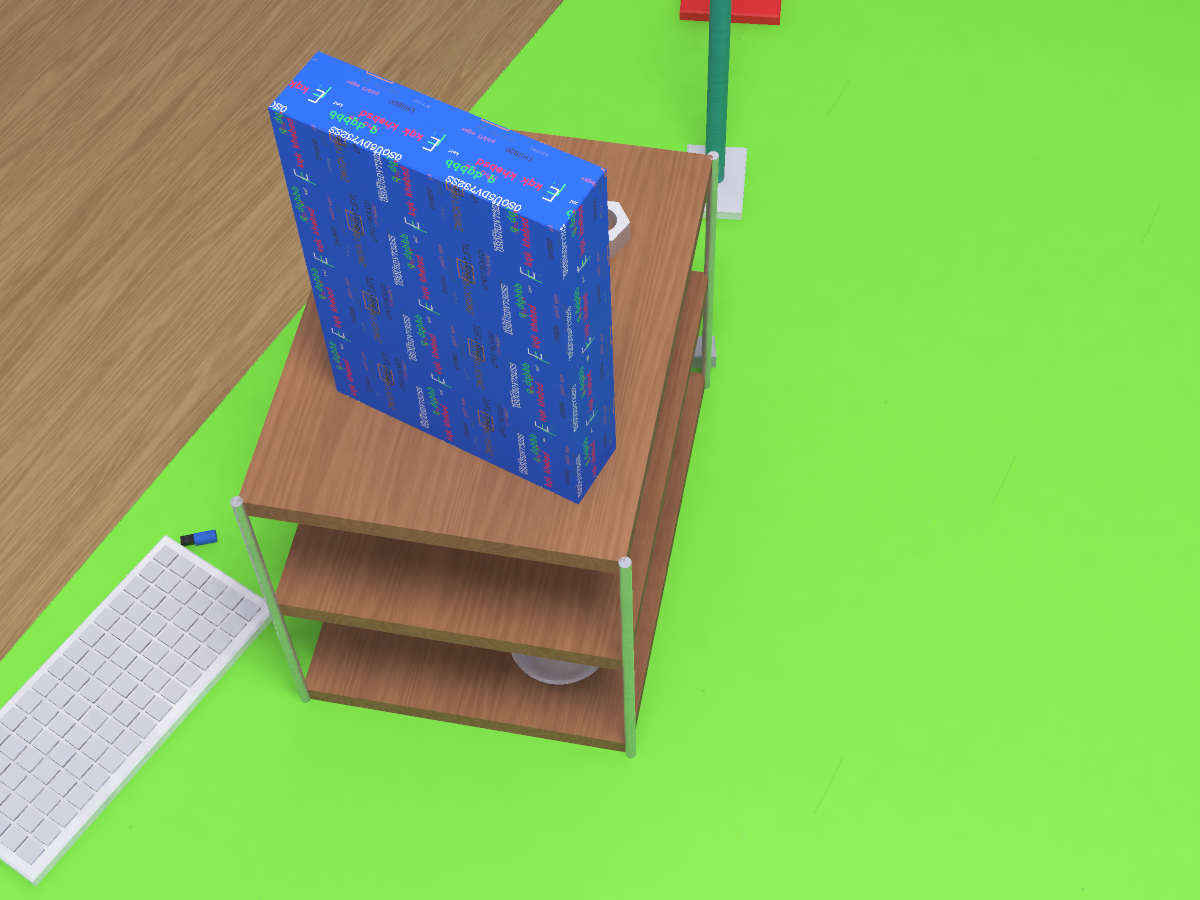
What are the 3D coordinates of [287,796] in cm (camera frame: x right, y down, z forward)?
(-25.7, 28.5, 157.3)

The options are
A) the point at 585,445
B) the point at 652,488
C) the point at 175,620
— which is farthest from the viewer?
the point at 175,620

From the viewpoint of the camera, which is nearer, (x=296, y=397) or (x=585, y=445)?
(x=585, y=445)

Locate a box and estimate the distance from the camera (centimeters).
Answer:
(455,271), 119.1 centimeters

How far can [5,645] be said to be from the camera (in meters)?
2.430

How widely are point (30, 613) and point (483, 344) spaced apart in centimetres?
140.4

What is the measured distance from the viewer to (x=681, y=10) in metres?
2.040

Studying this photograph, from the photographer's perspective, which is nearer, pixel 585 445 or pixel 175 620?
pixel 585 445

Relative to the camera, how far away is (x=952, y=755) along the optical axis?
5.176 ft

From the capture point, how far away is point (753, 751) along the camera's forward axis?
1.584 meters

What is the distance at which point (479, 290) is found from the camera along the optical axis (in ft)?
3.918

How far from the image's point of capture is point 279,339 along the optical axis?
1.831 m

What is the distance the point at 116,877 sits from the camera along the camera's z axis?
5.048ft

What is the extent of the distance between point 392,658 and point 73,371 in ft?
3.993

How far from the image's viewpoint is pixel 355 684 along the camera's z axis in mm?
1608

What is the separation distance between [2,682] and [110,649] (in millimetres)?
98

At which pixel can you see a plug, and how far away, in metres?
[199,538], 1.700 metres

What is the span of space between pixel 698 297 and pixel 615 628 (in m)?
0.326

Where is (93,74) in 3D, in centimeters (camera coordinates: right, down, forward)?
(-78.8, -58.4, 297.8)
